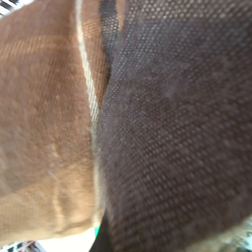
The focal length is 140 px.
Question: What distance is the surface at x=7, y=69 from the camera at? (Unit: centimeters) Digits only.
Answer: 7.1

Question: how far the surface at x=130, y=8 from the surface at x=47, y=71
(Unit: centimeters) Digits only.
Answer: 4.9

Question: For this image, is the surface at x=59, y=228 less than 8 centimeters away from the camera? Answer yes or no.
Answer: No

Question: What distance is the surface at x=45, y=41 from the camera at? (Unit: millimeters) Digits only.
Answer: 71

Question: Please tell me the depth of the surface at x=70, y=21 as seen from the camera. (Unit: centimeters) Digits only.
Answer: 7.4

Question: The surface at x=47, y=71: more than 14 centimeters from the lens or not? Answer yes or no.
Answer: No

